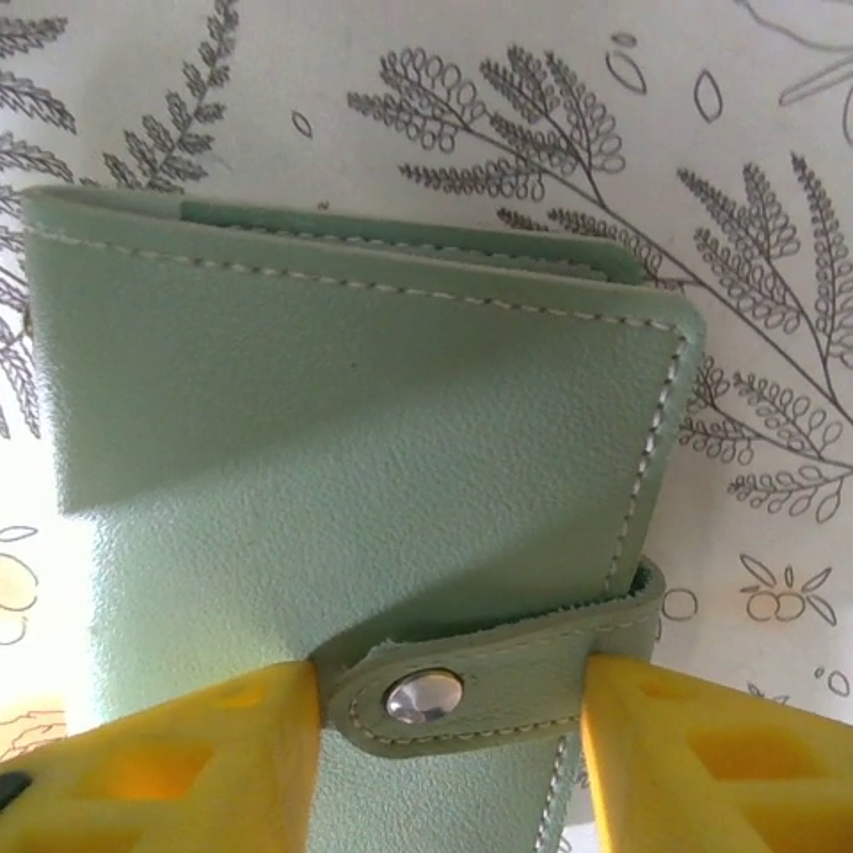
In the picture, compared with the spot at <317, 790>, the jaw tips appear higher.
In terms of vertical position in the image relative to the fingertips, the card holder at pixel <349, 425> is further up.
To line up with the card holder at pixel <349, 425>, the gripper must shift left.
